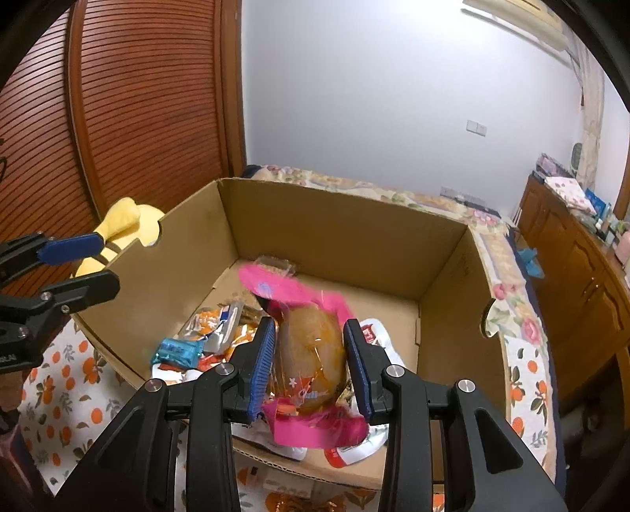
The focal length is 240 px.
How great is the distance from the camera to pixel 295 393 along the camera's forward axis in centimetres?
9.6

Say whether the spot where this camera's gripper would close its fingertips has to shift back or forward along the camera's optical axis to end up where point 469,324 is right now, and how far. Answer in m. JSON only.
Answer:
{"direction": "forward", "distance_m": 0.029}

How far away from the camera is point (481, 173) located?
1.504m

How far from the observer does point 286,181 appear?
1.159 metres

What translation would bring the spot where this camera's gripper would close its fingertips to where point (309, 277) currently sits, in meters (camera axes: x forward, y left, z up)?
(0.196, 0.000, 0.014)

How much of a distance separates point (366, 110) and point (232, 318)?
186.8cm

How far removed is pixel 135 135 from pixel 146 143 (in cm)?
6.4

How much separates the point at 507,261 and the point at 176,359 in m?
1.149

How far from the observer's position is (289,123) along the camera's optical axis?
6.012ft

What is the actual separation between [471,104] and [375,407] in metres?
2.030

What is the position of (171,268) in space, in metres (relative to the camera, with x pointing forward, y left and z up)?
(0.232, 0.149, -0.008)

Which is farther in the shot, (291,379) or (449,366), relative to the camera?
(449,366)

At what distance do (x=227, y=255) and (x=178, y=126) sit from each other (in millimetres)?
805

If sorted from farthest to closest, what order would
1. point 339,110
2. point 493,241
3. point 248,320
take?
point 339,110, point 493,241, point 248,320

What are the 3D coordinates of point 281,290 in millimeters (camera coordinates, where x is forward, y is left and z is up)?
(124, 14, -15)

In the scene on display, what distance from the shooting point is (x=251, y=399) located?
0.224 feet

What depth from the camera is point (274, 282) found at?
0.424 ft

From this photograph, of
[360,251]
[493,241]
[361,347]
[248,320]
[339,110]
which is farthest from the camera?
[339,110]

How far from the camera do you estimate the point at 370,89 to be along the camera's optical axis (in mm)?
1443

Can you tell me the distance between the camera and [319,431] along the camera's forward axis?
0.096 m

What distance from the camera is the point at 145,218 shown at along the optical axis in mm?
557

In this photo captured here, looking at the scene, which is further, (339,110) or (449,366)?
(339,110)

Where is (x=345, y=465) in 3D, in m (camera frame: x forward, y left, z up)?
(0.148, -0.031, -0.171)

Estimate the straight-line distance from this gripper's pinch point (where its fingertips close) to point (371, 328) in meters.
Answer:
0.143

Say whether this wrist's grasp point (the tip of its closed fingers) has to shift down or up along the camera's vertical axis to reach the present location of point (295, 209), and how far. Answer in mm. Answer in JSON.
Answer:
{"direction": "up", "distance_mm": 96}

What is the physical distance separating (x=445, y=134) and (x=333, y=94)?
0.914 metres

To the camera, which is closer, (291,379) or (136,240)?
(291,379)
